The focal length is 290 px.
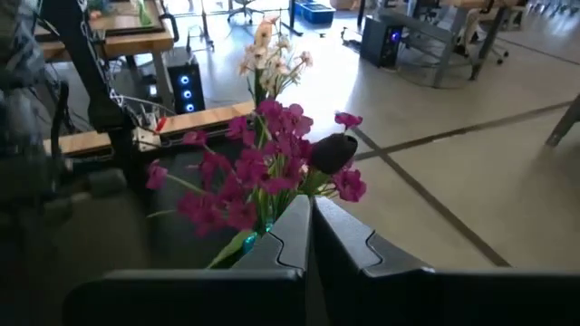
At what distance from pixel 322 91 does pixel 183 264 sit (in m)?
2.74

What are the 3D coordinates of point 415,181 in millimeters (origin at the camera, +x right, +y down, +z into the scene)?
(864, 141, 1983)

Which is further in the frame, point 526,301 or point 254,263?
point 254,263

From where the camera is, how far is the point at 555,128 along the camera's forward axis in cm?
232.5

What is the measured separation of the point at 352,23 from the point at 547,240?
4268mm

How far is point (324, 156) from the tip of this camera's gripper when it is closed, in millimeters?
208

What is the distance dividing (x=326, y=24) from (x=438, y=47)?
2263mm

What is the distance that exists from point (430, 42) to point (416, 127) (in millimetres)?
1438

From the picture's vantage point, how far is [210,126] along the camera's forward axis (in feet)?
2.80

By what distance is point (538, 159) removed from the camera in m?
2.20

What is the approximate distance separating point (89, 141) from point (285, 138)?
0.71 m

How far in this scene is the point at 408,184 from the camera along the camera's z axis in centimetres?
196.5

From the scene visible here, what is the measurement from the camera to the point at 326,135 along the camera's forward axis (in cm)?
241.8

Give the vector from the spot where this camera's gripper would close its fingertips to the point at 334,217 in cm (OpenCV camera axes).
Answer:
(0.3, -0.2, -2.5)

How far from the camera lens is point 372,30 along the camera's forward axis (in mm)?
3521

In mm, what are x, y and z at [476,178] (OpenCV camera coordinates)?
(1308, 127, 2025)

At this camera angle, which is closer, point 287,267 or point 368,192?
point 287,267

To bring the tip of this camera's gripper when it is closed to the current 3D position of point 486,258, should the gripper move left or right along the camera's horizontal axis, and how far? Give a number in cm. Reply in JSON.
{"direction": "right", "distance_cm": 102.9}

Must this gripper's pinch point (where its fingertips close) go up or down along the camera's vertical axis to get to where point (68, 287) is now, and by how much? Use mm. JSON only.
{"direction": "down", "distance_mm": 193}

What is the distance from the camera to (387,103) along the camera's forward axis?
9.454 feet

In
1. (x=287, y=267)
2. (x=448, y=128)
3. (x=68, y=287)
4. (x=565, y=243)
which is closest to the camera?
(x=287, y=267)

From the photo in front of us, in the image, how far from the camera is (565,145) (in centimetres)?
235.5

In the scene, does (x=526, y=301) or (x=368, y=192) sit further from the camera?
(x=368, y=192)

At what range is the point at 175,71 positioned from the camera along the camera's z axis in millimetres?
2160

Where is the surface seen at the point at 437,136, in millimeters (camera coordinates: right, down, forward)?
(1246, -202, 2440)

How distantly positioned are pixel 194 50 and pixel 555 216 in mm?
3943

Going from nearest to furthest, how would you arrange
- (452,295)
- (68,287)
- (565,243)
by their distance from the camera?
(452,295)
(68,287)
(565,243)
